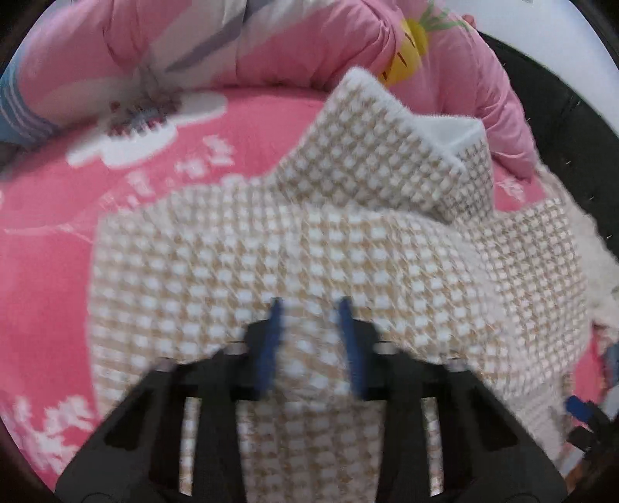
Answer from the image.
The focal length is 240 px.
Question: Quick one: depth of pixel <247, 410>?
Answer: 96 mm

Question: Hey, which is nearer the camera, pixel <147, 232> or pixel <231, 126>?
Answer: pixel <147, 232>

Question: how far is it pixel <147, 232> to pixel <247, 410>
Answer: 119 mm

